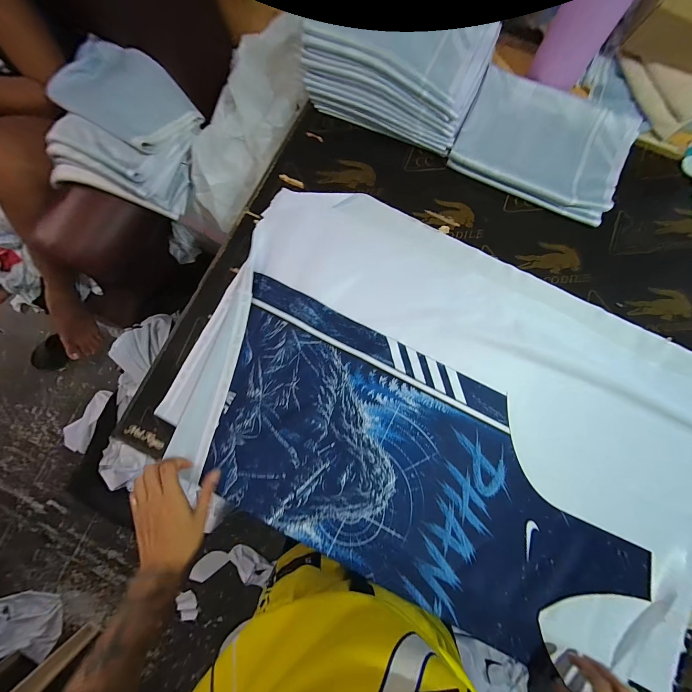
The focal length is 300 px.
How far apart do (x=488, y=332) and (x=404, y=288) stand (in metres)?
0.159

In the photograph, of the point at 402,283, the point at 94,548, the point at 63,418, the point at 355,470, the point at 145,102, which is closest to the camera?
the point at 355,470

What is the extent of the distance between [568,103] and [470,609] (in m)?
0.860

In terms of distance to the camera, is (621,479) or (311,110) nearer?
(621,479)

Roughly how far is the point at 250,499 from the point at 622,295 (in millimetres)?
715

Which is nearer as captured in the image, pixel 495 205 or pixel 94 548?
pixel 495 205

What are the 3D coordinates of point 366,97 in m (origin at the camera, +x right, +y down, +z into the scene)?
(0.037, -0.442, 0.536)

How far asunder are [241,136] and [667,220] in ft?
2.775

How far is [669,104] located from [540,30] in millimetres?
265

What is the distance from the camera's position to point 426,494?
47.0 centimetres

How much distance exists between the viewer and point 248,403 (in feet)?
1.621

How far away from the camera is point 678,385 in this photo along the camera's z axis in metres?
0.493

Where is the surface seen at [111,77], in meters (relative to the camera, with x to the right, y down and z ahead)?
(-0.476, -0.544, 0.611)

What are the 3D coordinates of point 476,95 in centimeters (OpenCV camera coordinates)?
(23.6, -45.2, 54.4)

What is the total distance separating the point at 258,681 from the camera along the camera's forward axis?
27.8 centimetres

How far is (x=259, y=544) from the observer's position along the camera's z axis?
1173 millimetres

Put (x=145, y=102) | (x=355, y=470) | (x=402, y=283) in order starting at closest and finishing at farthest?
(x=355, y=470), (x=402, y=283), (x=145, y=102)

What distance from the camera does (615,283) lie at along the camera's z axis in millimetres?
522

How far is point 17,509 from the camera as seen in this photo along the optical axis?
1.184 metres

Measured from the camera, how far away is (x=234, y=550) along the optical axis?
3.860 feet

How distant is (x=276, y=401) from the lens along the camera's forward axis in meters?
0.496

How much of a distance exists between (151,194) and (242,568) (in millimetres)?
1286

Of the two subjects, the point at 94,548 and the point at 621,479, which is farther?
the point at 94,548
